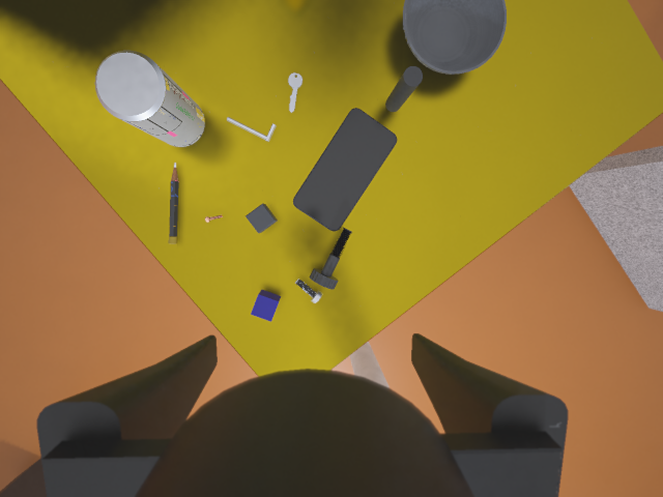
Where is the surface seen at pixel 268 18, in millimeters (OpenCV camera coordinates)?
(-83, -304, 418)

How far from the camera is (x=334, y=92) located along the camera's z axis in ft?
1.417

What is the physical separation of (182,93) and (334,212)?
22.7cm

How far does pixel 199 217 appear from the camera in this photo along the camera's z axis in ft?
1.435

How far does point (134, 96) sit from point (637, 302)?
79.23 inches

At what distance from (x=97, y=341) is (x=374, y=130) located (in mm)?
1473

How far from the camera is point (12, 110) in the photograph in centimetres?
121.7

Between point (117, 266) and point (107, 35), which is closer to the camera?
point (107, 35)

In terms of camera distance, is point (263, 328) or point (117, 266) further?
point (117, 266)

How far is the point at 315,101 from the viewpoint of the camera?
0.432 metres

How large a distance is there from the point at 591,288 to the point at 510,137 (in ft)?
4.564

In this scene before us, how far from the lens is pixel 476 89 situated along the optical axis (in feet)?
1.454

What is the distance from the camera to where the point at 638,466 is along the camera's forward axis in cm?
154.4

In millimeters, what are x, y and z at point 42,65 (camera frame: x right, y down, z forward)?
(-371, -235, 407)

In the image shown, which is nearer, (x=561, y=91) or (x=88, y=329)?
(x=561, y=91)

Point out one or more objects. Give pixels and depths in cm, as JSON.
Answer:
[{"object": "can", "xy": [148, 98], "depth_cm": 30.5}, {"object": "phone", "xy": [345, 170], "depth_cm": 43.5}, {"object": "bolt", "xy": [330, 264], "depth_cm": 42.8}, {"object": "cylinder", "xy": [404, 88], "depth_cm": 36.4}, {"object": "block", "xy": [261, 217], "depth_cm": 41.5}, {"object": "pencil", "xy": [173, 207], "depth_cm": 42.4}]

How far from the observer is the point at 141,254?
1.299 m

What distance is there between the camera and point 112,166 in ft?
1.390
